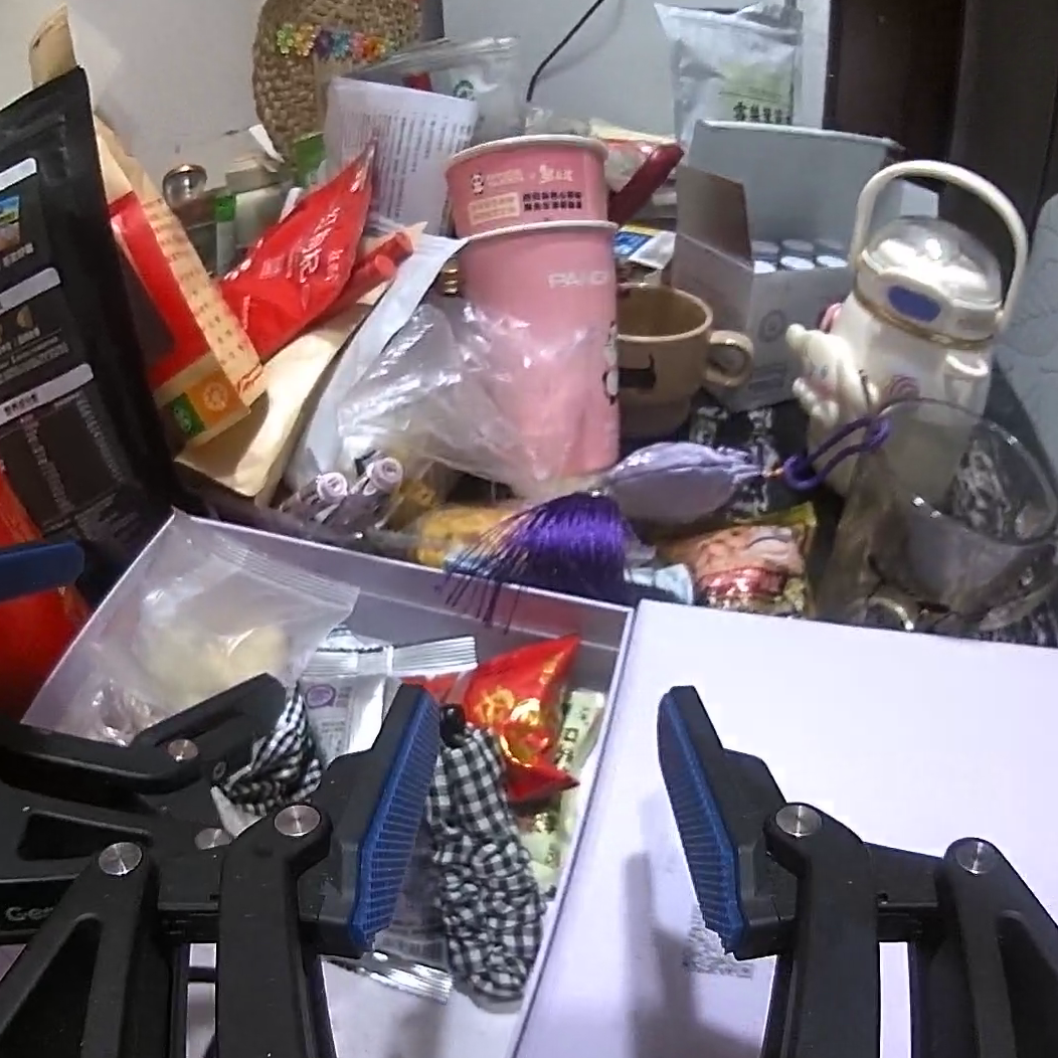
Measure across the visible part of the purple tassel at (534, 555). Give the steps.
Real size ≈ 6.6 cm
Endpoints: (452, 565), (632, 544)
Apparent size = √((632 - 452)² + (565 - 544)²) = 181 px
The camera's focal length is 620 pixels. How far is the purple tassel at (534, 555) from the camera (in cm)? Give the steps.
Depth = focal length × real size / apparent size = 620 × 6.6 / 181 = 22.6 cm
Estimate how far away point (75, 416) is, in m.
0.223
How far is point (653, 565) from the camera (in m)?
0.229
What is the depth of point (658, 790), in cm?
16.3
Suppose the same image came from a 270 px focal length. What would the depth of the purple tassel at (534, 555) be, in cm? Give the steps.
Depth = focal length × real size / apparent size = 270 × 6.6 / 181 = 9.8 cm
